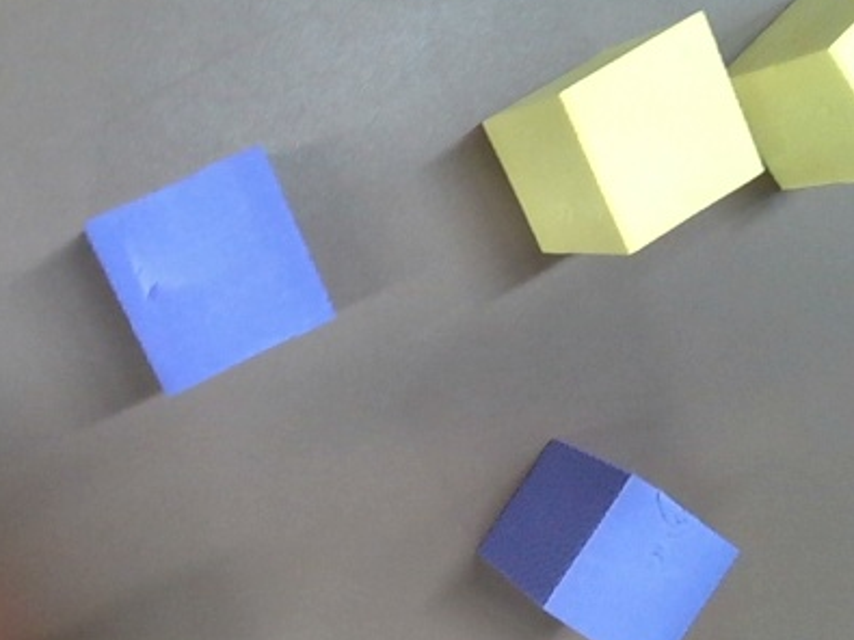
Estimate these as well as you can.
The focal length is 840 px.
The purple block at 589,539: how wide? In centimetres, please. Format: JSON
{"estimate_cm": 8.2}
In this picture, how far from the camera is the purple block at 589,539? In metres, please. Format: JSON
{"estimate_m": 0.307}
